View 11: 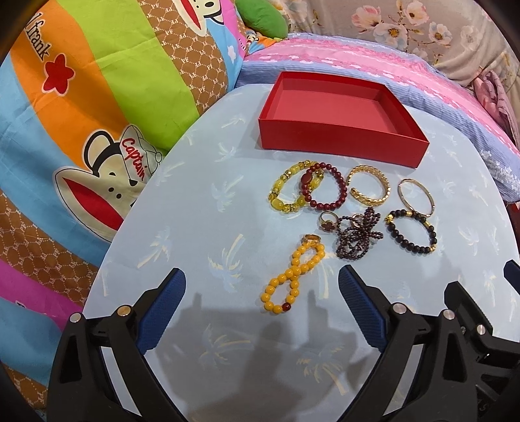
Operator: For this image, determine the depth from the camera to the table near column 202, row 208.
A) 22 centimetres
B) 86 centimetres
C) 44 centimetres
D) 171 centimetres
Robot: A
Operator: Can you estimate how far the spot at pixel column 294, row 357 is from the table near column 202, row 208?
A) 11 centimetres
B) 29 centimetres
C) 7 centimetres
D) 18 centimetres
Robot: D
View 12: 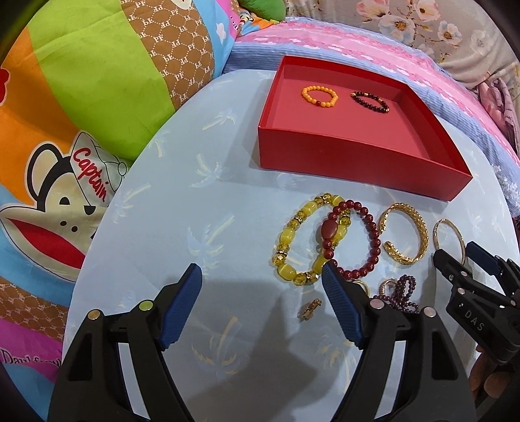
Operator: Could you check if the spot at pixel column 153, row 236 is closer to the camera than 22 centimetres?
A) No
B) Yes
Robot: B
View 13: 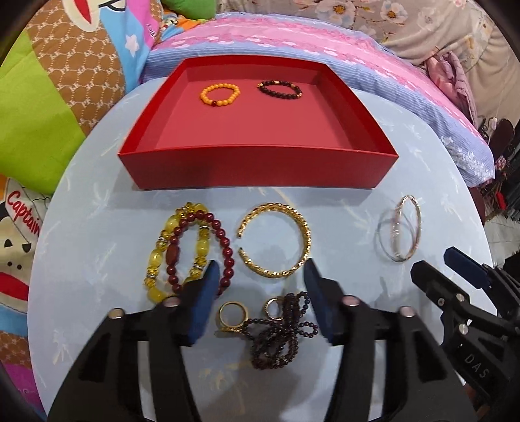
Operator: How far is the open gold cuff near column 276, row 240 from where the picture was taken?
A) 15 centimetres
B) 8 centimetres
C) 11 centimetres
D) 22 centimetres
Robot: A
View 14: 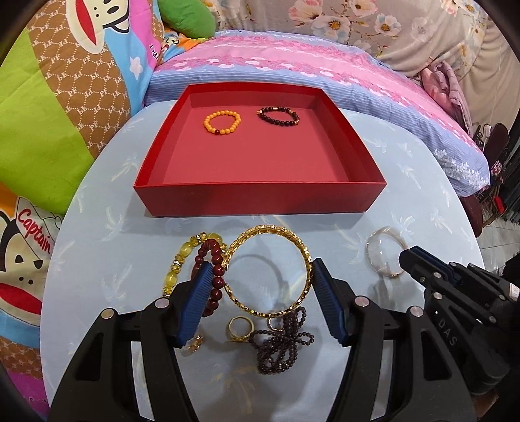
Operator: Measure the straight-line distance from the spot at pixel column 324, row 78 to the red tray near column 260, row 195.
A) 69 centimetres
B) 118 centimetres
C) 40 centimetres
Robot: C
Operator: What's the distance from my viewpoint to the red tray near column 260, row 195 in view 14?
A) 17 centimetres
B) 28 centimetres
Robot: A
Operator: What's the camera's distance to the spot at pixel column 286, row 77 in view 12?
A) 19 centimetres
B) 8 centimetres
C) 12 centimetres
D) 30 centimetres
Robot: D
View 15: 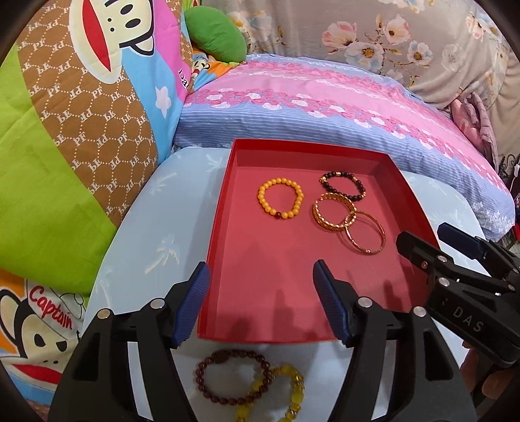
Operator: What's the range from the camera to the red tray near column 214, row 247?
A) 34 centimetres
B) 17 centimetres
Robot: B
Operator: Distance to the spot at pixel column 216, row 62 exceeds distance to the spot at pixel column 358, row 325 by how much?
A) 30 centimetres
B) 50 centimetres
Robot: B
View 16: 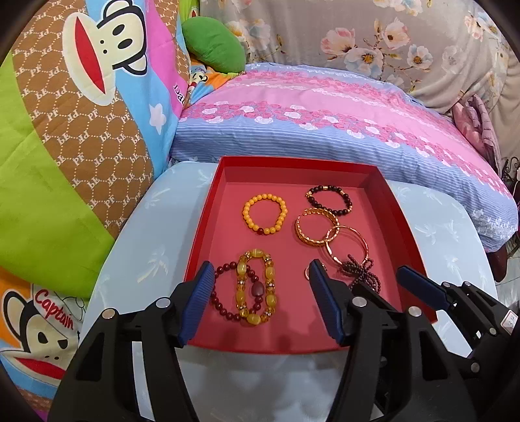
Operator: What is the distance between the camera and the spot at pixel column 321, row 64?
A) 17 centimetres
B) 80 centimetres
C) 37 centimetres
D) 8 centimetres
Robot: B
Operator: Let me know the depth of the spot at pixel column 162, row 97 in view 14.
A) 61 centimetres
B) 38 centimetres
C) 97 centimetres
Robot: B
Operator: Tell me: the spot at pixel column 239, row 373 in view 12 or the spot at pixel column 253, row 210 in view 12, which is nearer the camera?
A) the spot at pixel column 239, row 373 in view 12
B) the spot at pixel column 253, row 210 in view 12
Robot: A
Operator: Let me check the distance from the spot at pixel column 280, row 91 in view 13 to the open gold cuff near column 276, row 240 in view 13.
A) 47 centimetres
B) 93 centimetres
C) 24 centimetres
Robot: C
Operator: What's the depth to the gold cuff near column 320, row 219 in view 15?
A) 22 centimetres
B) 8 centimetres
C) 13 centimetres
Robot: A
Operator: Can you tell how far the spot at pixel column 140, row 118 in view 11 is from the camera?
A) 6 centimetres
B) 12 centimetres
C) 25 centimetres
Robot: C
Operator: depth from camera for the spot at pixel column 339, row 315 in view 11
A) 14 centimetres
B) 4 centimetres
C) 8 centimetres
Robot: A
